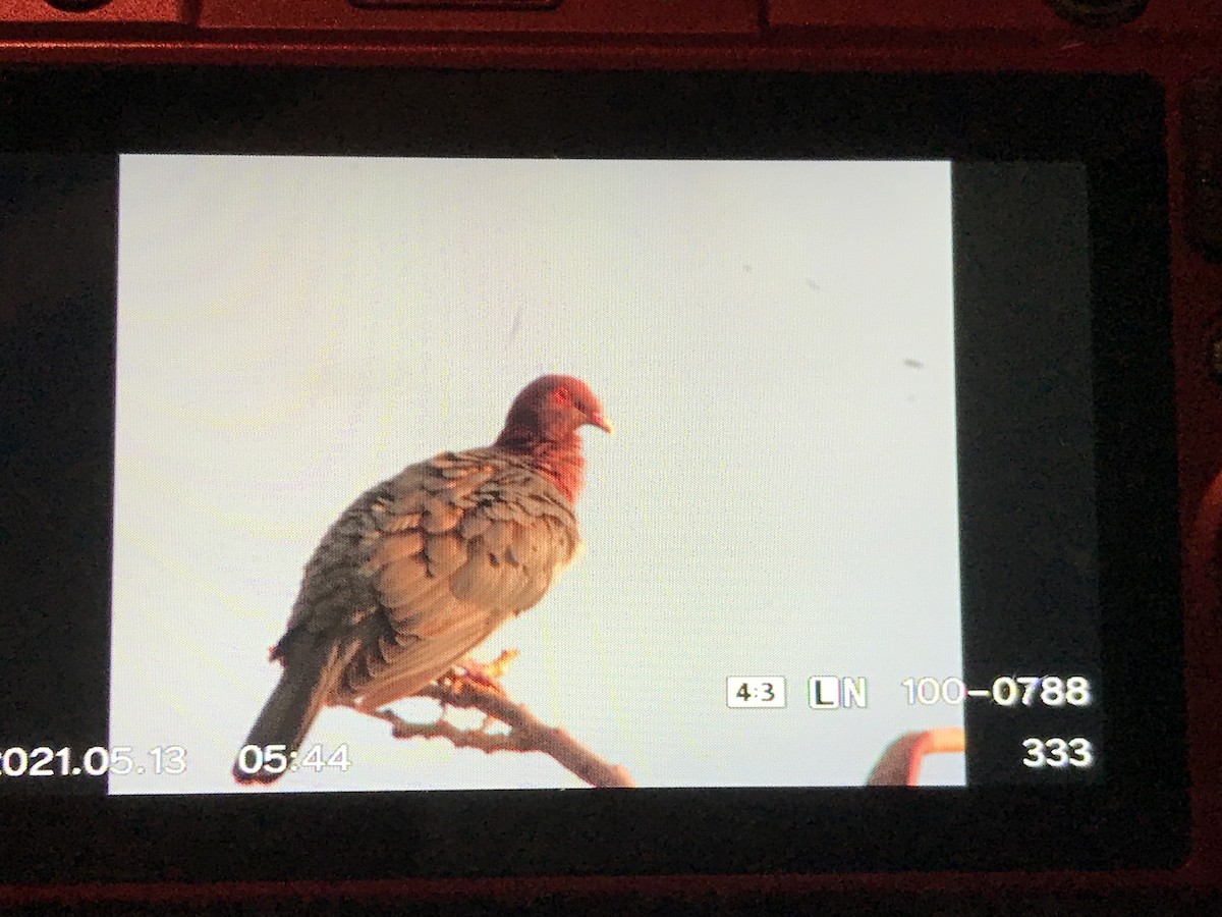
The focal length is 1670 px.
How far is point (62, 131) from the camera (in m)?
0.094
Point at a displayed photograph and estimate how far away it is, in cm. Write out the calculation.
Location: (536, 473)
Endpoints: (120, 479), (951, 473)
Span in pixels = sqrt((951 - 120)^2 + (479 - 473)^2) = 831 px
Real span: about 4.7 cm
Distance = focal length * real span / span in pixels = 1670 * 4.7 / 831 = 9.4 cm
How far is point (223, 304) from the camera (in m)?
0.094
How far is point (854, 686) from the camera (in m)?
0.094
